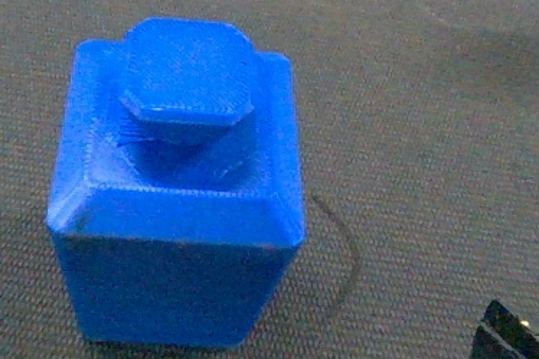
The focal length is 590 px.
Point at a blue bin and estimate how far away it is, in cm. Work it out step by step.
Location: (176, 219)
Opposite edges: (54, 176), (302, 188)
Size in the image = √((302 − 54)² + (188 − 176)²) = 248 px
Actual size ≈ 4.5 cm
Distance from the camera = focal length × actual size / size in the image = 590 × 4.5 / 248 = 10.7 cm
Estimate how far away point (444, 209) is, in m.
0.191
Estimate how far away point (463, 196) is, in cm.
19.5
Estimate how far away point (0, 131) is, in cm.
19.1
